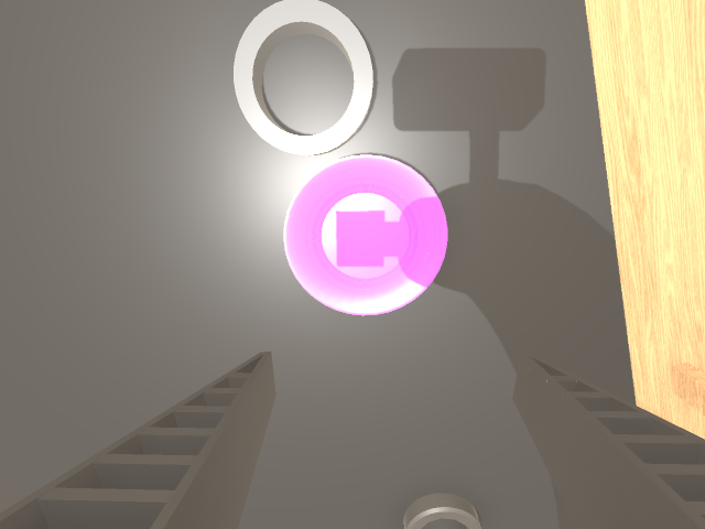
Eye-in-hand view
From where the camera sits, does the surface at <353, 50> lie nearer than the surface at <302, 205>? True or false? true
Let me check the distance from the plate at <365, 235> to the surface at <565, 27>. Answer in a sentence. The actual distance between the plate at <365, 235> and the surface at <565, 27> is close to 22.1 cm.
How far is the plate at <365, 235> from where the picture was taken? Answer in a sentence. The camera depth at the plate at <365, 235> is 30.0 cm.
